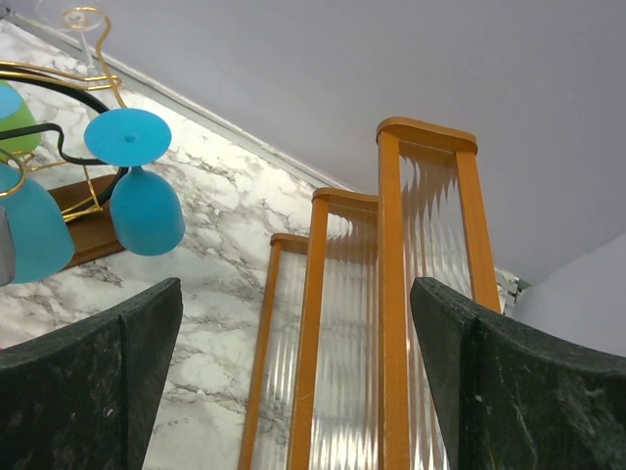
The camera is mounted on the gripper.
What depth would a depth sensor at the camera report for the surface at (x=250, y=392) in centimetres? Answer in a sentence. The surface at (x=250, y=392) appears at a camera distance of 50.7 cm.
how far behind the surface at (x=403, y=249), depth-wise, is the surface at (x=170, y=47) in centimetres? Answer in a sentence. The depth of the surface at (x=170, y=47) exceeds that of the surface at (x=403, y=249) by 34.8 cm.
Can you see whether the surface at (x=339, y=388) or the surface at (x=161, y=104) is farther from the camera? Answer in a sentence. Comparing the surface at (x=161, y=104) and the surface at (x=339, y=388), the more distant object is the surface at (x=161, y=104).
